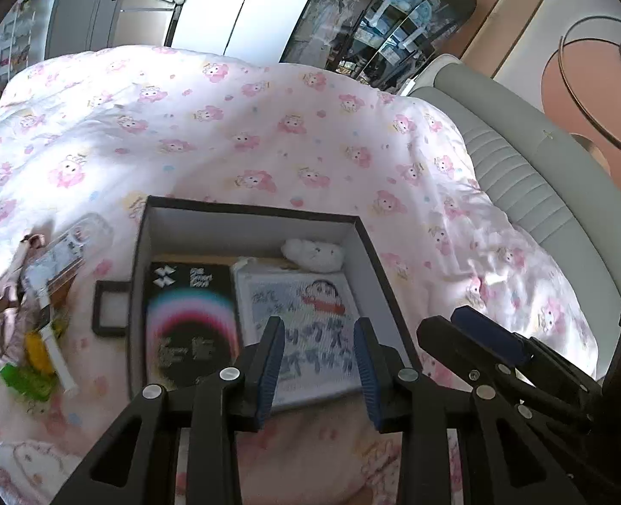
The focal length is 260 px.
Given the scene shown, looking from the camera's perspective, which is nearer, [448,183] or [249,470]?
[249,470]

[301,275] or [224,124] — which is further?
[224,124]

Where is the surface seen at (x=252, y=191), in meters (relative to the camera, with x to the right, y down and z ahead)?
(-0.110, -0.114, 0.478)

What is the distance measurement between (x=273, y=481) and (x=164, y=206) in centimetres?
33.6

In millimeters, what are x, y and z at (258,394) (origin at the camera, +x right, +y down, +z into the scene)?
(-17, 44, 72)

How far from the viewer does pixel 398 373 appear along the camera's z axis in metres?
0.08

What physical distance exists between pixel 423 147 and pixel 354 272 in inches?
22.89

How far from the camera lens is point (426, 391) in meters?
0.07

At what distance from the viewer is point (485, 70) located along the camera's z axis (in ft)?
2.88

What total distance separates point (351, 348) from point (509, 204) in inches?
28.83

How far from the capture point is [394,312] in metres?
0.31

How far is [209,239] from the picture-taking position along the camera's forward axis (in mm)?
332

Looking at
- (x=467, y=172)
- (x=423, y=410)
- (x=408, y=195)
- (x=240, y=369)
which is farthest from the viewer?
(x=467, y=172)

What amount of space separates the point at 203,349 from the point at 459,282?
476 millimetres

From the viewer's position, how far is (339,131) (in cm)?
72.8

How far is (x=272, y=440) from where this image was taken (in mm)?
240

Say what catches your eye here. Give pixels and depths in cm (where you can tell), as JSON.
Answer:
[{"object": "black-rimmed box", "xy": [251, 211], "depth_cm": 31.9}, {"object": "pink pouch", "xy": [6, 309]}, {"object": "cartoon picture pack", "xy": [306, 296], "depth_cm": 35.0}, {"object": "white plush", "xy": [315, 253], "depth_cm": 37.0}, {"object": "clear case", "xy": [68, 253]}, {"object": "black packet", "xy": [191, 320], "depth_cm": 26.3}]

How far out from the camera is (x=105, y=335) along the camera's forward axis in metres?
0.23
